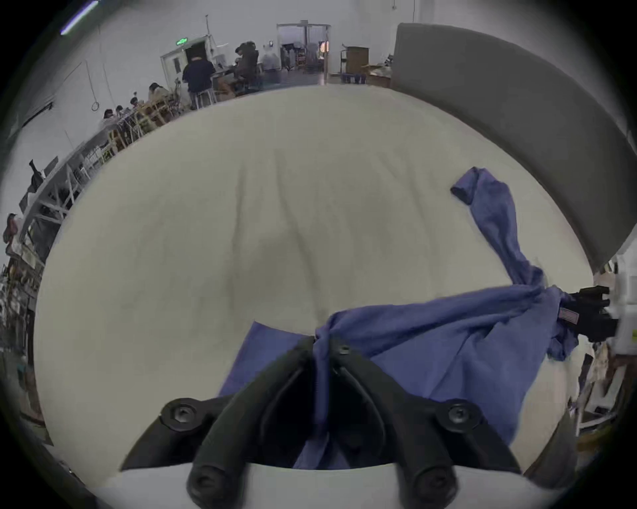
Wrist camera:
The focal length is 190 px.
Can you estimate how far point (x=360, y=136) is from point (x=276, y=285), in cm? About 33.4 centimetres.
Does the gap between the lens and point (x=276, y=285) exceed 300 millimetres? No.
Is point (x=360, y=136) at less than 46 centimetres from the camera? Yes.
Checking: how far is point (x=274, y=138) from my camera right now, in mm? About 325 millimetres.
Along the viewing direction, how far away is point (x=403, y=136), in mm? About 345 millimetres.
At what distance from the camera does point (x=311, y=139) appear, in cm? About 31.6 centimetres.
